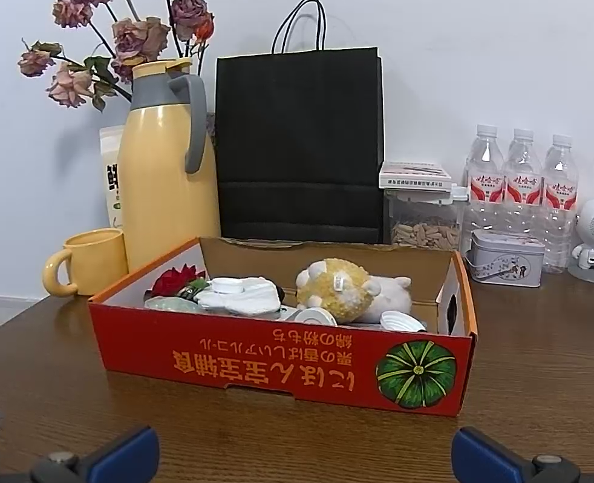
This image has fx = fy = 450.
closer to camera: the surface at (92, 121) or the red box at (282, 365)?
The red box at (282, 365).
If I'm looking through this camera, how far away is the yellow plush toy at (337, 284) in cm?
37.6 centimeters.
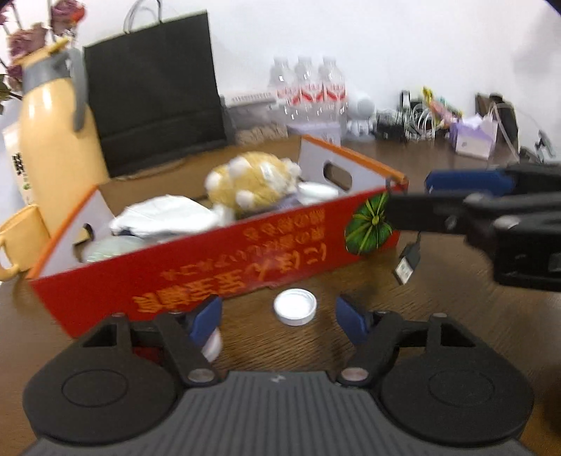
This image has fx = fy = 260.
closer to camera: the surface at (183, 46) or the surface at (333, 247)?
The surface at (333, 247).
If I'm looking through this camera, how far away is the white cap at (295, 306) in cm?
18.3 centimeters.
